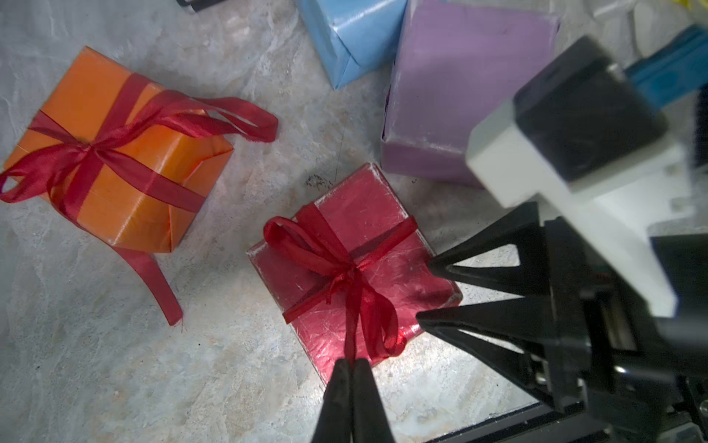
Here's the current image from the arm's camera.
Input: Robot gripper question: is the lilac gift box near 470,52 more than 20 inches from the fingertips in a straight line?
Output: Nope.
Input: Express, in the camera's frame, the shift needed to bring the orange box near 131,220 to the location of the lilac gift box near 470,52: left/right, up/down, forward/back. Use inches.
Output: 11.6 inches to the right, 5.4 inches up, 0.0 inches forward.
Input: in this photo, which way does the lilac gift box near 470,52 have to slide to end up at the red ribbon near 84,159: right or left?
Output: Left.
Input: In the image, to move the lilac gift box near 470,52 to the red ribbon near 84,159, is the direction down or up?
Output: Down.
